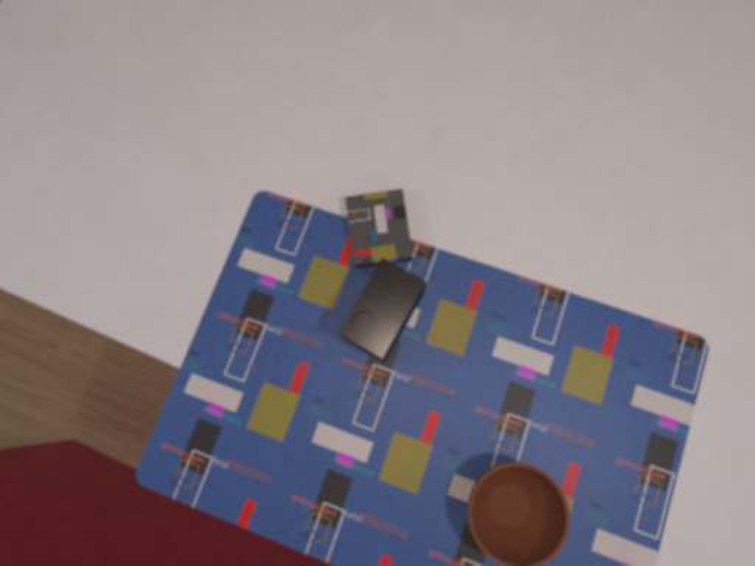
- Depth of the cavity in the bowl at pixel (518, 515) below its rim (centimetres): 4.9 cm
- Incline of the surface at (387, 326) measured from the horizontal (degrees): 0 degrees
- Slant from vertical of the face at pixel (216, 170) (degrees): 90 degrees
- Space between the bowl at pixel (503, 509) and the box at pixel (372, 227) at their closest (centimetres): 24.7 cm
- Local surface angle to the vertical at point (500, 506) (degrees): 90 degrees
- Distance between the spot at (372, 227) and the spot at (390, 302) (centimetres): 11.2 cm
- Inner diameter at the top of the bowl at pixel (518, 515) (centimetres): 9.4 cm
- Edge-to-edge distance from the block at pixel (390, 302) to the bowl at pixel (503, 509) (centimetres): 15.6 cm
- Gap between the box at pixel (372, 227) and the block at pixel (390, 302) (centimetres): 0.9 cm
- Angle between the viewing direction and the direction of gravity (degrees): 12 degrees
